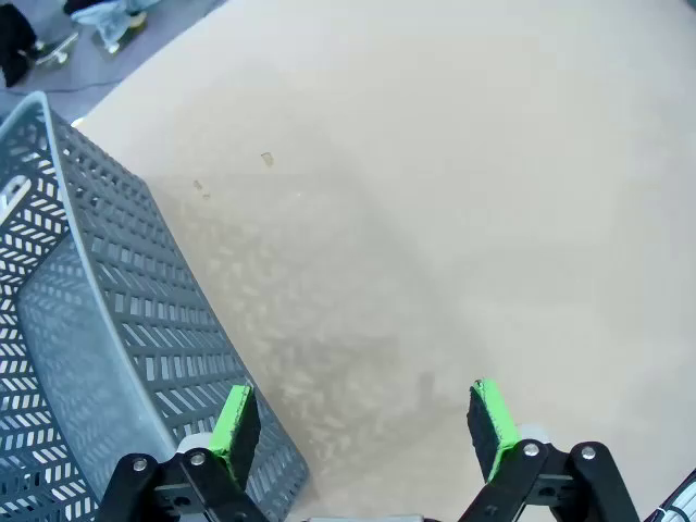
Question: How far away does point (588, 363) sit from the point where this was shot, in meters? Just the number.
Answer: 0.227

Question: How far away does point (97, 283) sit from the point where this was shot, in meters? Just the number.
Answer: 0.144

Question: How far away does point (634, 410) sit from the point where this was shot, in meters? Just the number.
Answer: 0.215

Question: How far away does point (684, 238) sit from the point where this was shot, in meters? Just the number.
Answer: 0.227

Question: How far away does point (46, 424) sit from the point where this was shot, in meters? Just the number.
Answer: 0.250

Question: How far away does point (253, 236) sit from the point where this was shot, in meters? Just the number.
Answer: 0.272

